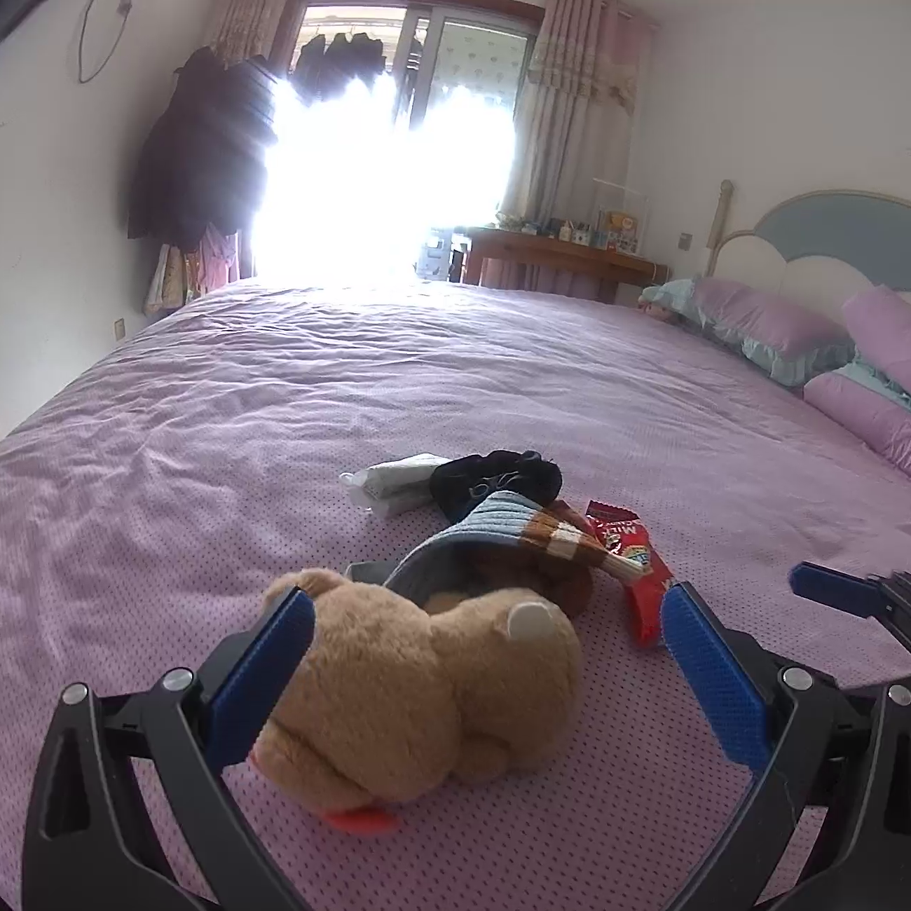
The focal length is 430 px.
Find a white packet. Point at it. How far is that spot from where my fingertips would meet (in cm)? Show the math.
Where the fingertips would meet: pixel (488, 580), depth ≈ 13.1 cm
White packet: pixel (392, 481), depth ≈ 26.1 cm
Forward = object depth - fingertip depth = 26.1 - 13.1 = 13.0 cm
Right of the fingertips ≈ -5.9 cm
Down from the fingertips ≈ -2.7 cm
Total distance = sqrt(forward^2 + right^2 + down^2) = sqrt(13.0^2 + (-5.9)^2 + (-2.7)^2) = 14.5 cm
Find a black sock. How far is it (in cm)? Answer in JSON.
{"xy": [497, 477], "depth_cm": 25.9}
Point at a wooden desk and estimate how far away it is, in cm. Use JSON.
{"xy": [556, 260], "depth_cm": 195.1}
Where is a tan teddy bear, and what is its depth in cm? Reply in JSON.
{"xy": [416, 687], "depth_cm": 12.2}
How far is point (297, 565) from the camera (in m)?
0.221
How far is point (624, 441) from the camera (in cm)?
43.6
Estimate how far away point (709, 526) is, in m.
0.319
